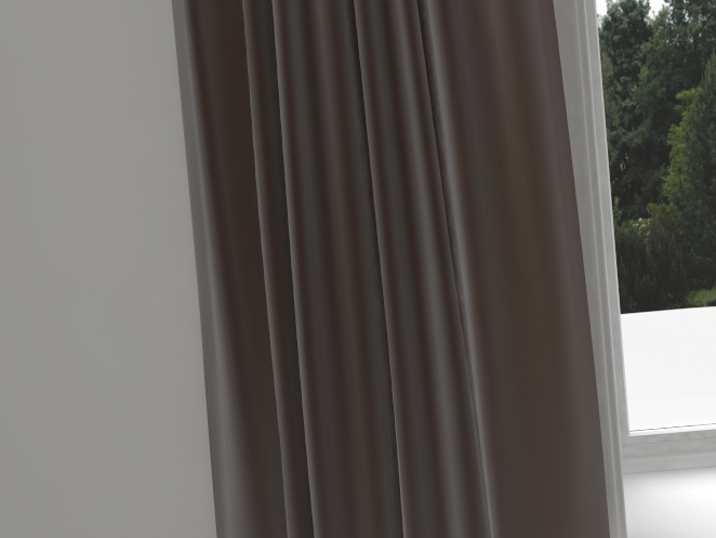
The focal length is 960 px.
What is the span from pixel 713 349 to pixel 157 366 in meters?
0.94

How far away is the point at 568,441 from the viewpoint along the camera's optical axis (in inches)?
46.3

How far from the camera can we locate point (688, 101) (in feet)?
5.22

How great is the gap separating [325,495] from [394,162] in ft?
1.39

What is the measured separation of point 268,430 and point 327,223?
28 centimetres

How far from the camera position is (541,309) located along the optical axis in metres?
1.17

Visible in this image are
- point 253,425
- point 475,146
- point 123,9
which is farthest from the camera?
point 123,9

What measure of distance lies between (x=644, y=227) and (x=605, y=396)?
1.35 feet

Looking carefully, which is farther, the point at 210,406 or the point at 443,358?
the point at 210,406

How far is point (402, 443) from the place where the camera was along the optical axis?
1.19 meters

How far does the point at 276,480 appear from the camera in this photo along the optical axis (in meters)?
1.25

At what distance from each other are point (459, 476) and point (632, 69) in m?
0.80

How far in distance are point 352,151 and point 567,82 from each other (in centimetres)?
33

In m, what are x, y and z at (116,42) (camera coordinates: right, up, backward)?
(-0.33, 0.30, -1.32)

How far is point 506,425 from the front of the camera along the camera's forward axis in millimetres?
1171

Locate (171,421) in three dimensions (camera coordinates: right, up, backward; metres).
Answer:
(-0.26, -0.22, -1.37)

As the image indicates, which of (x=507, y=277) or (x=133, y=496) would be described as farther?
(x=133, y=496)

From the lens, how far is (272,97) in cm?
119

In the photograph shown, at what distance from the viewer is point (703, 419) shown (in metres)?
1.64

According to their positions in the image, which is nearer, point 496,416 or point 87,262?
point 496,416

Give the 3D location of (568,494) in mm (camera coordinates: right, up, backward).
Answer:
(262, -281, -1179)

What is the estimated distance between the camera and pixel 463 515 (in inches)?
46.6

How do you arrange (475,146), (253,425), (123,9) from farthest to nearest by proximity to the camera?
(123,9)
(253,425)
(475,146)
